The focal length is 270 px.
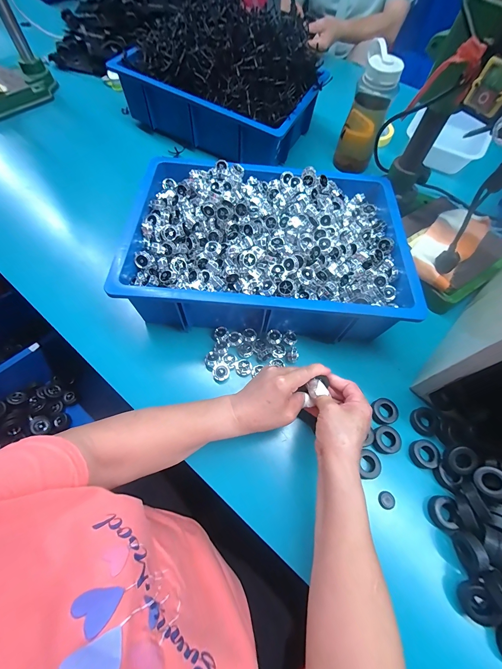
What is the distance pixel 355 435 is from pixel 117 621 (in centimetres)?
25.5

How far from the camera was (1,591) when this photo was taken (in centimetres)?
16.5

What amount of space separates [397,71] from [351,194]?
28.2cm

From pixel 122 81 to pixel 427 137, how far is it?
71.9 centimetres

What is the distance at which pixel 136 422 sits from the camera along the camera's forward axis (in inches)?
13.43

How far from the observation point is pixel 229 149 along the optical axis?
67.1cm

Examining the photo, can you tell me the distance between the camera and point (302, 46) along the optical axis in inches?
24.19

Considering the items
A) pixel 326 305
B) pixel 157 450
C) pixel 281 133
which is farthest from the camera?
pixel 281 133

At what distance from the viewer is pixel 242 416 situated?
1.116 feet

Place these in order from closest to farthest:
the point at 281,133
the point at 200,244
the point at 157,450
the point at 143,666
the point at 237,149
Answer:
the point at 143,666 < the point at 157,450 < the point at 200,244 < the point at 281,133 < the point at 237,149

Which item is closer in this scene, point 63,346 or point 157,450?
point 157,450

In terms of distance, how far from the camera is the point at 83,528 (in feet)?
0.765

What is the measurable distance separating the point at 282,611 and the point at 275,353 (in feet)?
1.144

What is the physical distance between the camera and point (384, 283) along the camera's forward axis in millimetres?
434

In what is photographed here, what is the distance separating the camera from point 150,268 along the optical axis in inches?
16.79

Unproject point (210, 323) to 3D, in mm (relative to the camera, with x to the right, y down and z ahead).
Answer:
(-69, -19, 466)

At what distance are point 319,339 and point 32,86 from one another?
1.146 metres

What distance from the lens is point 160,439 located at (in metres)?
0.337

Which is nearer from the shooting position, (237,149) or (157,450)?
(157,450)

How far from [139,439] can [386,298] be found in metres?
0.411

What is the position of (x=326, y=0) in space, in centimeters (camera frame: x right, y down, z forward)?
(31.7, -139.9, 114.2)

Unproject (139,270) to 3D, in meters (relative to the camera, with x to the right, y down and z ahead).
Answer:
(-0.174, -0.100, 0.427)
